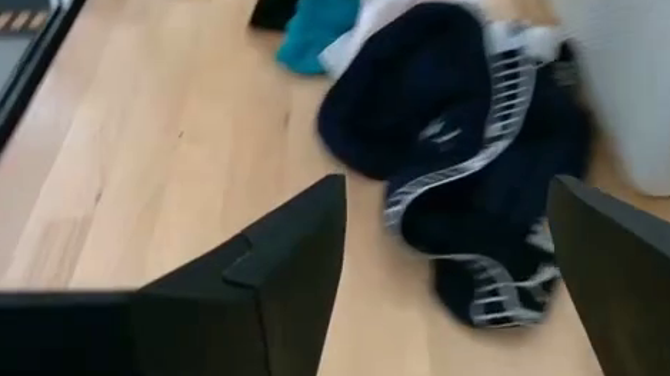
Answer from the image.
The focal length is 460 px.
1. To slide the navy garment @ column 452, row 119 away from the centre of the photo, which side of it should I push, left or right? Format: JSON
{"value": "left"}
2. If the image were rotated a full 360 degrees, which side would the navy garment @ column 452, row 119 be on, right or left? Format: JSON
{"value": "right"}
